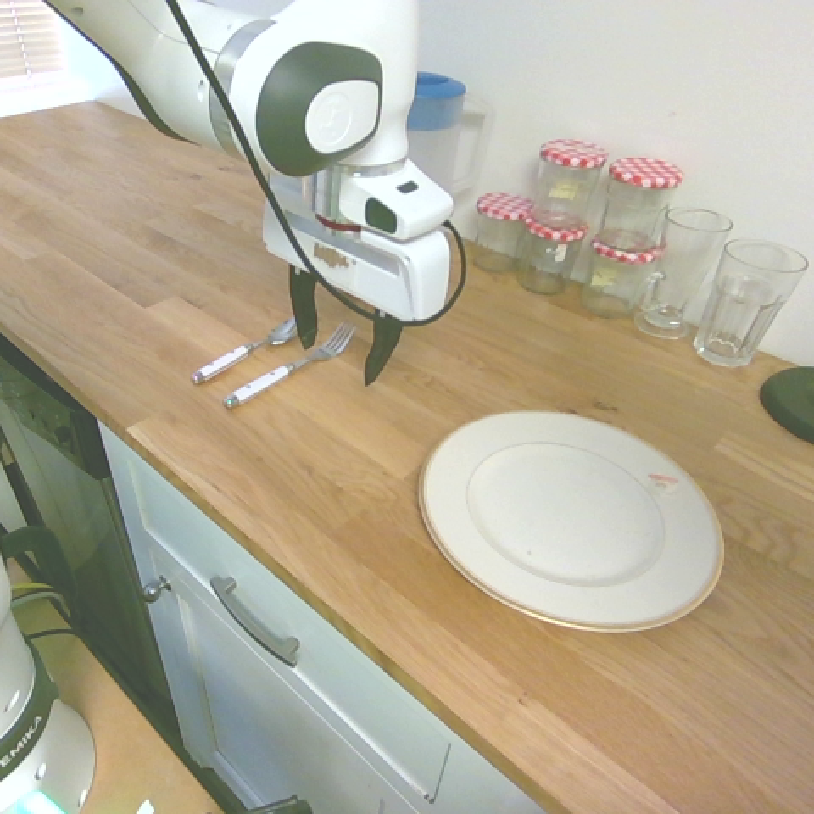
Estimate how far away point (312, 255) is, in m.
0.619
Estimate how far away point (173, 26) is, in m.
0.455
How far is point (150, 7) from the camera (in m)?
0.439
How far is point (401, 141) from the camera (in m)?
0.525
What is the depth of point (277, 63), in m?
0.410
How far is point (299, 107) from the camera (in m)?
0.417
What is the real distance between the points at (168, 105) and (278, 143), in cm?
10.3
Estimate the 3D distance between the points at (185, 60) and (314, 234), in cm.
19.3
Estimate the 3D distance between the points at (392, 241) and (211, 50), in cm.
19.0
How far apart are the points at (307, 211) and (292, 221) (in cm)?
2.8
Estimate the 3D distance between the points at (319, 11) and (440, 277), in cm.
21.6
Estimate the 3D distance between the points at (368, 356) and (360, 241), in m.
0.115
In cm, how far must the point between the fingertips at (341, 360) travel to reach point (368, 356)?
5.4
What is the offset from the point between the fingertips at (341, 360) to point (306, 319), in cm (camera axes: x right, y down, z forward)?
-3.6, -4.1, -0.7
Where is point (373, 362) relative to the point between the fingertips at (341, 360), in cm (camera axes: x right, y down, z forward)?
3.0, 0.5, -5.0
